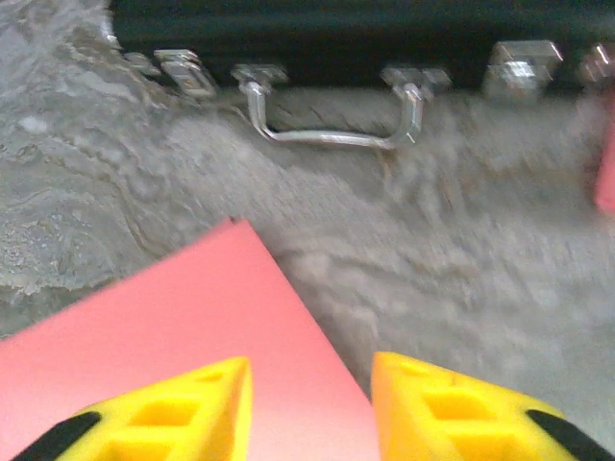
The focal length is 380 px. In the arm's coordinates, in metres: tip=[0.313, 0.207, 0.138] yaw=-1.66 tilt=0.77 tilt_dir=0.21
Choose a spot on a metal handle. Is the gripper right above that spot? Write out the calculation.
Metal handle: pixel (255, 79)
Where the gripper would land: (374, 355)
Error right in the image ≈ -0.057 m
Error up in the image ≈ 0.165 m
Image right, in the arm's axes = (cos(yaw), sin(yaw)) = (cos(-1.66), sin(-1.66)) = (-0.089, -0.996)
Image up, in the arm's axes = (-sin(yaw), cos(yaw)) = (0.996, -0.089)
Move = error right × image right + error up × image up = -0.057 × (-0.089, -0.996) + 0.165 × (0.996, -0.089) = (0.169, 0.042) m
New position = tip + move = (0.313, 0.207) + (0.169, 0.042) = (0.482, 0.249) m
Length of the move = √(0.169² + 0.042²) = 0.174 m
Lined up (within 0.02 m)? 0.174 ≥ 0.02, so no
